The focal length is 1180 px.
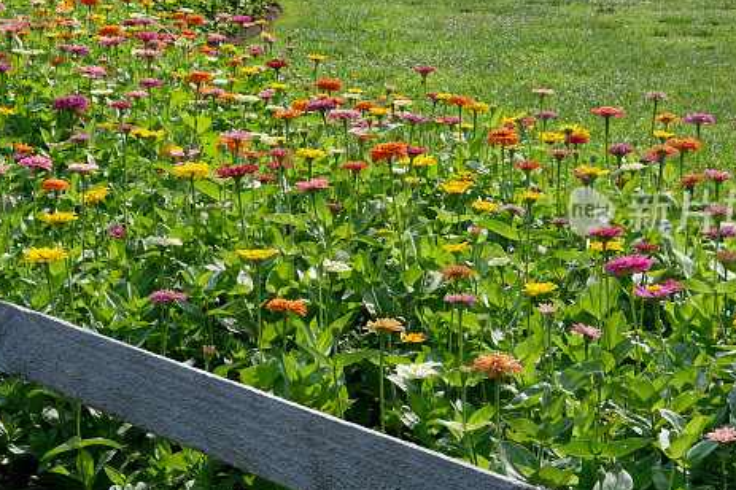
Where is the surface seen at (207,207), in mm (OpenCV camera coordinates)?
(-522, -121, 3811)

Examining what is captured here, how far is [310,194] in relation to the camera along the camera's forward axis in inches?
152

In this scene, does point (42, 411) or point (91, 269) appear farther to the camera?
point (91, 269)

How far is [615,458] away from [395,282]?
1041mm

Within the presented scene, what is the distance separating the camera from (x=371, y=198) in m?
4.14

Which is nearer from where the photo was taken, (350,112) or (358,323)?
(358,323)

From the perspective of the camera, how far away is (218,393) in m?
1.98

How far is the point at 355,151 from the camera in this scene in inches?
190

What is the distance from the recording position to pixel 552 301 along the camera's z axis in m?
3.31

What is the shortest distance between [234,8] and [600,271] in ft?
29.0

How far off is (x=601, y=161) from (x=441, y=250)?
293 cm

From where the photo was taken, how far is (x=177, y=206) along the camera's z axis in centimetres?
390

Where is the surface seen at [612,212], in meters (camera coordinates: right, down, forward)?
(0.81, -0.11, 3.98)

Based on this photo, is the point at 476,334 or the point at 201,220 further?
the point at 201,220

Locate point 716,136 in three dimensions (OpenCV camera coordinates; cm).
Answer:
(216, -68, 749)

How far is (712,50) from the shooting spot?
10.8 meters

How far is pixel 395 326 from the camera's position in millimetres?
2438

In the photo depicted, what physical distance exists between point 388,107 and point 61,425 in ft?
10.1

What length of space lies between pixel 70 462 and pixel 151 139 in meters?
2.21

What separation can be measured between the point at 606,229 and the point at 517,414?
60 centimetres

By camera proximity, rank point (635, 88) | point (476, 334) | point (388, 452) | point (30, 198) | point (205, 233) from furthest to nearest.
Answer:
1. point (635, 88)
2. point (30, 198)
3. point (205, 233)
4. point (476, 334)
5. point (388, 452)

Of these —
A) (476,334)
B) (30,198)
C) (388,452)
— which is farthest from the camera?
(30,198)

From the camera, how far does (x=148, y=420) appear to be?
2.10 metres
